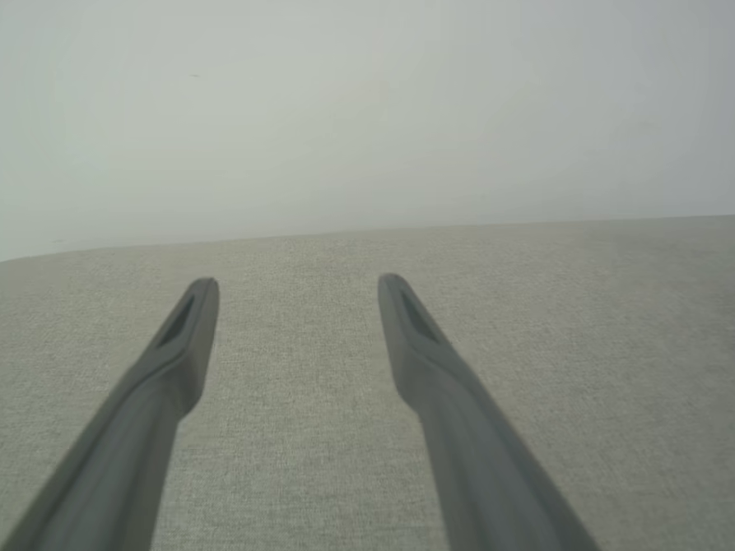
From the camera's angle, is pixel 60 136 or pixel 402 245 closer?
pixel 402 245

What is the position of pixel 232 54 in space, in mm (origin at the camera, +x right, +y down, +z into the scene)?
(-175, -291, 495)

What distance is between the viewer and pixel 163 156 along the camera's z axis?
1.813 feet

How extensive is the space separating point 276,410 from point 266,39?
470 millimetres

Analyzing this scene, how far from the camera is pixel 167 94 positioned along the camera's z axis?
0.509m

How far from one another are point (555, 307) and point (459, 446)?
0.940 feet

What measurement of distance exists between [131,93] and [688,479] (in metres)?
0.660

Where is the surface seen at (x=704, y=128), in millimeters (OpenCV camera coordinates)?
(515, -226, 645)

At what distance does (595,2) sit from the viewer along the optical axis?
52.7 cm

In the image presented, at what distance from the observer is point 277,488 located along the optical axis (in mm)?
197

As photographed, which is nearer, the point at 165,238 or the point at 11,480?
the point at 11,480

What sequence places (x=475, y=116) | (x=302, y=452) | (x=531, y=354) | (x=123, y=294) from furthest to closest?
(x=475, y=116) > (x=123, y=294) > (x=531, y=354) > (x=302, y=452)

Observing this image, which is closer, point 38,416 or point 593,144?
point 38,416

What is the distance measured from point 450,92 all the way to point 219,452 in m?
0.534

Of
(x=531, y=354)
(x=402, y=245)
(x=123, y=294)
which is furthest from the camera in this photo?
(x=402, y=245)

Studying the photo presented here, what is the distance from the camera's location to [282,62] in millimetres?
510

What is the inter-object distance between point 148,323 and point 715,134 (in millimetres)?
835

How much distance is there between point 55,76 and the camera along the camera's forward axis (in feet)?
1.556

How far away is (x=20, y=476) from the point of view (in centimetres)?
19.0

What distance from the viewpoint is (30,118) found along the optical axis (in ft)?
1.629

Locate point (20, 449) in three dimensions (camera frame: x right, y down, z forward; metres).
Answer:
(-0.195, 0.099, 0.203)

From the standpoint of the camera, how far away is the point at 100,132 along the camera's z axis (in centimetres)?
52.2

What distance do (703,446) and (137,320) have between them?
1.216ft
